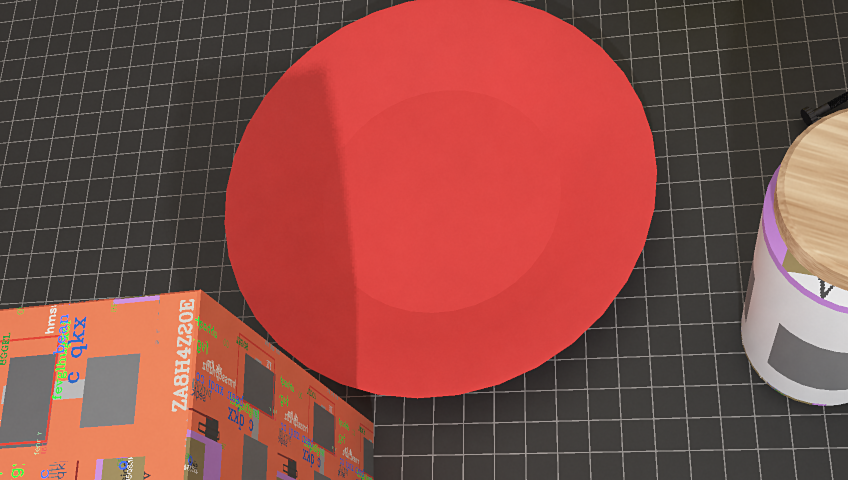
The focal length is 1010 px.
Compute the depth of the plate at (440, 197) in camera coordinates. I need it in metres.

0.495 metres

Compute the depth of the bolt at (821, 110) in camera coordinates. I need it in metres.

0.465 metres

Compute the depth of the surface at (375, 341) in camera coordinates. I need it in metres.

0.466 metres

Compute the depth of the surface at (170, 373) in camera coordinates. I need it in metres.

0.287 metres

Compute the depth of the surface at (235, 240) in camera coordinates. I need it in metres.

0.492 metres

Compute the depth of the surface at (314, 197) in camera coordinates. I need it in metres.

0.509 metres

